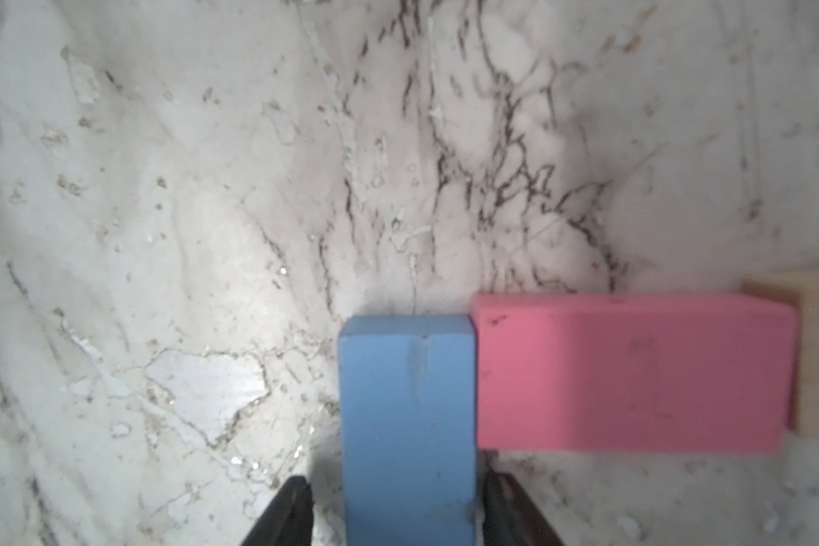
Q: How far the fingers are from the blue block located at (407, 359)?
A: 3.8 cm
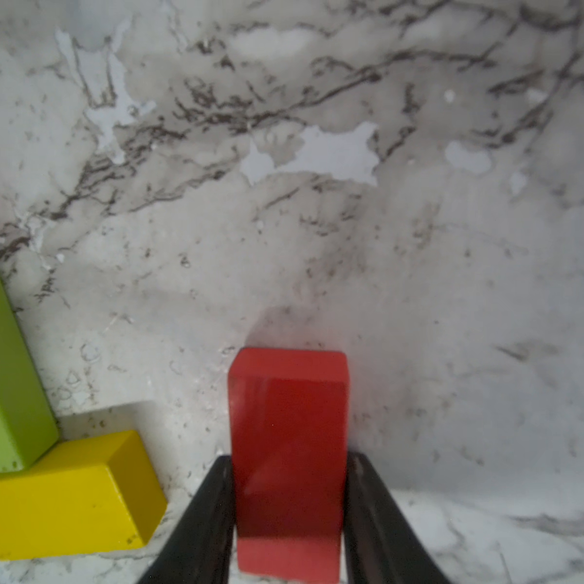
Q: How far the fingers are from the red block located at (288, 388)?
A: 3.4 cm
